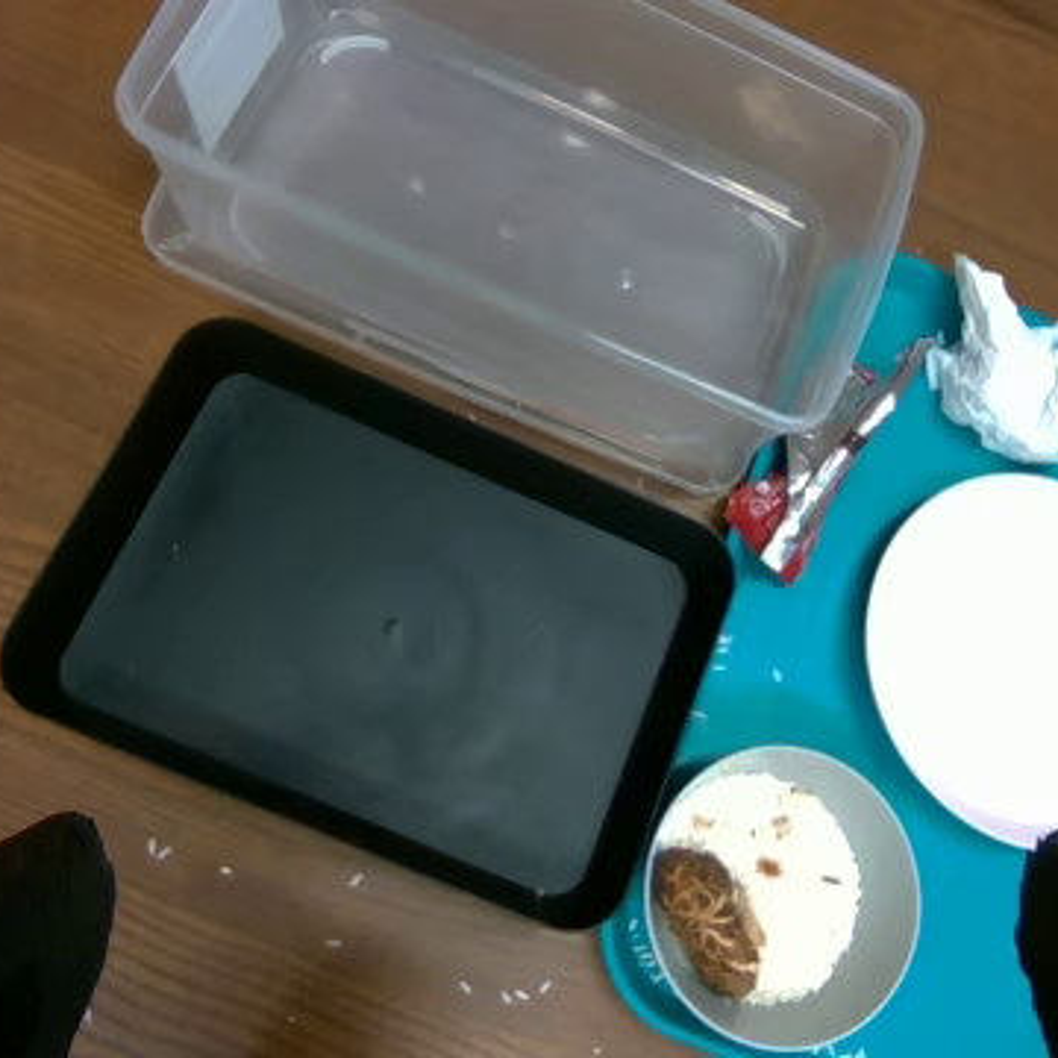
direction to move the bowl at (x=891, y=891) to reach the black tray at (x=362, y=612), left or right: left
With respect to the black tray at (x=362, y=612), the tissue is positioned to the right in the frame.
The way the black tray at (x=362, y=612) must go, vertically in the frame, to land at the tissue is up.
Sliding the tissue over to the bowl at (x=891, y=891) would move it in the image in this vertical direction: down.
